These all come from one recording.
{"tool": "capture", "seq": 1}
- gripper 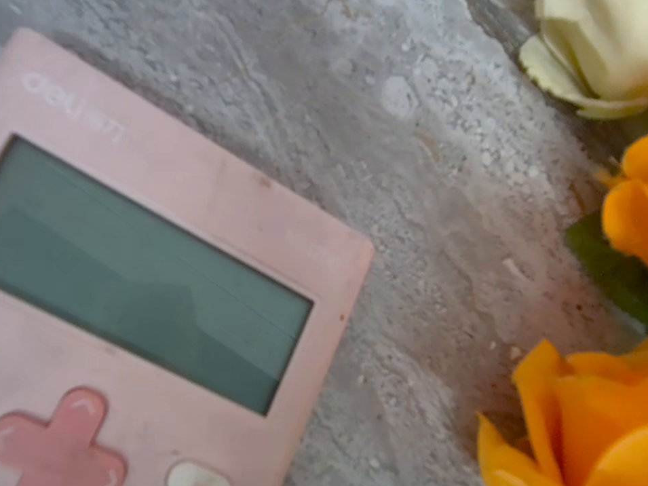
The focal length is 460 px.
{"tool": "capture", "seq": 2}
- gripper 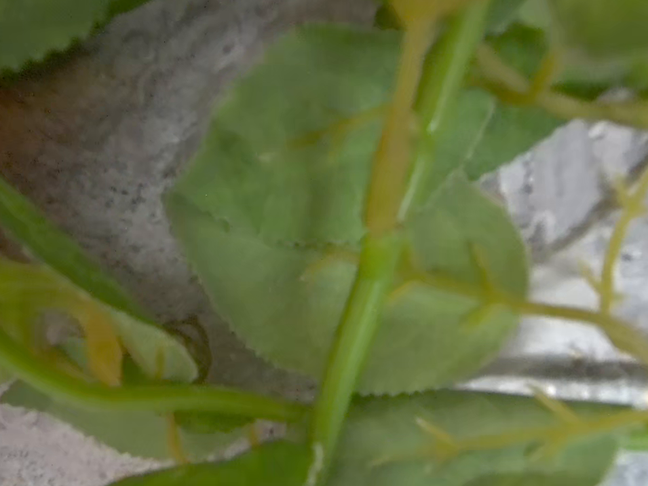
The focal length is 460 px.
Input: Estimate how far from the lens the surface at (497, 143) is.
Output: 7.5 cm.
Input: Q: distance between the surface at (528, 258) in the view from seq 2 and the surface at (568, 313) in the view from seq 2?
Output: 1.2 cm.
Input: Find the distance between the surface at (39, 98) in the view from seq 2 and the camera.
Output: 8.0 cm.
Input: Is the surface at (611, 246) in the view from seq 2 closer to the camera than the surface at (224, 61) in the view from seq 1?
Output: Yes.
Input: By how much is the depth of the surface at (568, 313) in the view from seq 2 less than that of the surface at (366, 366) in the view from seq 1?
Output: 2.7 cm.
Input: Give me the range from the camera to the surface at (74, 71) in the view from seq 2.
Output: 7.9 cm.
